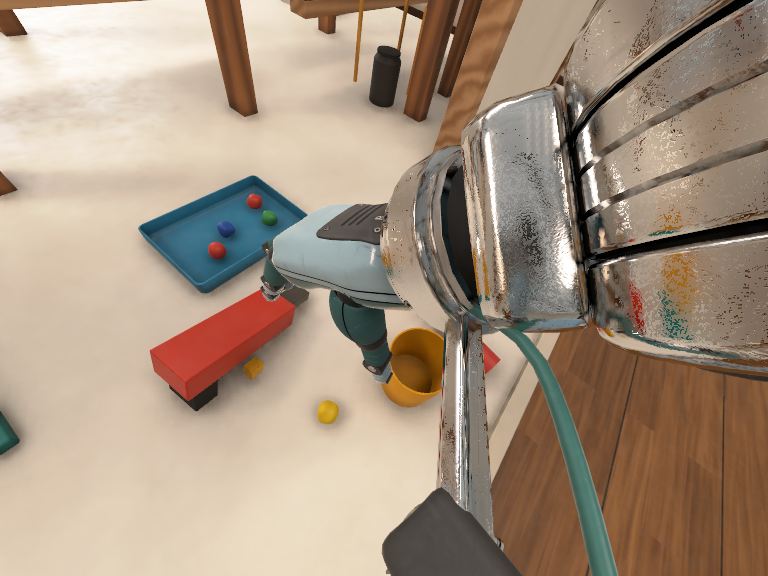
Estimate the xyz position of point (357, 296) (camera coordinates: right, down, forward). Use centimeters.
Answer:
(-1.1, 0.3, 12.2)

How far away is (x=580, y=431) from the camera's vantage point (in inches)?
49.19

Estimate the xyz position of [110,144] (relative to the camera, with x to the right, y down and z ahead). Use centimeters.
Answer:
(-54.9, -28.8, 60.1)

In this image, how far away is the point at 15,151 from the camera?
548 mm

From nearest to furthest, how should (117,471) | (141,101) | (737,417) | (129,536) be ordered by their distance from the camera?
(129,536)
(117,471)
(141,101)
(737,417)

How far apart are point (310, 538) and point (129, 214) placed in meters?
0.567

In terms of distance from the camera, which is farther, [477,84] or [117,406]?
[477,84]

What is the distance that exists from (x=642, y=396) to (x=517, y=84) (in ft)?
4.840

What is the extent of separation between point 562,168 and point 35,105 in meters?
1.015

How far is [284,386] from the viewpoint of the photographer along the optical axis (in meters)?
0.402

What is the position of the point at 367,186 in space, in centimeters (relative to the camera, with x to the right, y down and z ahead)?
(-3.7, -22.7, 67.0)

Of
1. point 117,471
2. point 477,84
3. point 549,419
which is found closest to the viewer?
point 117,471

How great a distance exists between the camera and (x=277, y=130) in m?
0.730

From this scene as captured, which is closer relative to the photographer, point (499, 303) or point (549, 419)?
point (499, 303)

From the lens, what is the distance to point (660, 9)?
0.044 metres

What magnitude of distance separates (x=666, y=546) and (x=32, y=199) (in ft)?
6.557

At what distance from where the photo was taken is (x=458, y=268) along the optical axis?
0.083m

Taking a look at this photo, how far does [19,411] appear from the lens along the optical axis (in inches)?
13.28

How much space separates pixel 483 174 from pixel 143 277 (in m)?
0.544

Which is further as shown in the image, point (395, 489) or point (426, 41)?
point (426, 41)

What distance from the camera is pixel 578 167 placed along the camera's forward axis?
6.6 cm

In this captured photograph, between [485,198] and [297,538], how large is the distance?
0.396m

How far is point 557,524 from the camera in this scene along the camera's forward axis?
1047 millimetres
